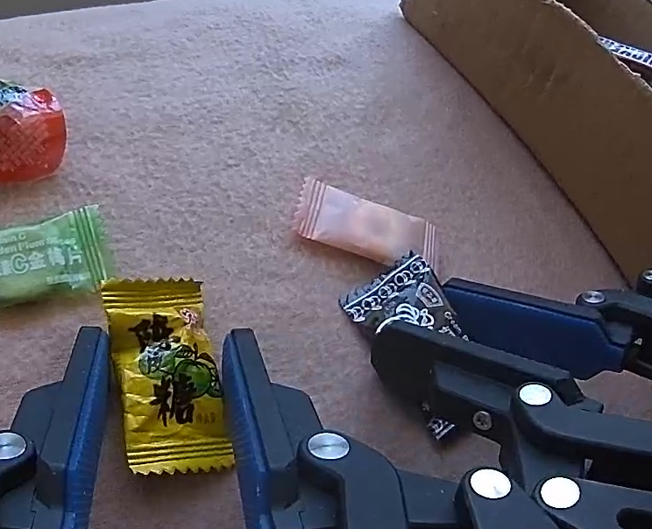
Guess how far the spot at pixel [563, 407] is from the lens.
I'd estimate 9.8 centimeters.
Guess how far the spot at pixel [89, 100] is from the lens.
I'd estimate 16.0 centimeters.
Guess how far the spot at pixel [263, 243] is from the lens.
I'd estimate 15.3 centimeters.
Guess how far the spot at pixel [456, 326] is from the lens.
I'd estimate 14.9 centimeters.
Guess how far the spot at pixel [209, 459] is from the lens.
I'd estimate 11.2 centimeters.
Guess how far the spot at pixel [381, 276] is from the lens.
I'd estimate 15.7 centimeters.
